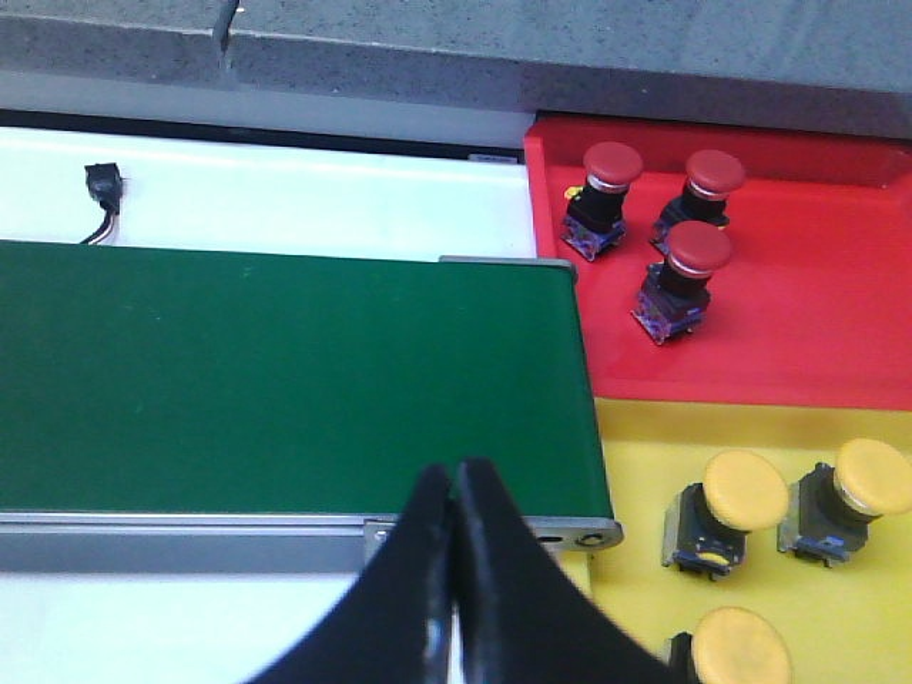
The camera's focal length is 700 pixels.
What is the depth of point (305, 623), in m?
0.337
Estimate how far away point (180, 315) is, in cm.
35.5
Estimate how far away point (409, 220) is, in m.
0.510
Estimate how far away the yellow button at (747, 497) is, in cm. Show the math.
Physical size: about 3.6 cm
Edges: (736, 450), (755, 529)
Size in the image = sqrt((755 - 736)^2 + (529 - 450)^2) = 81 px
Distance = focal length * physical size / size in the image = 700 * 3.6 / 81 = 31.1 cm
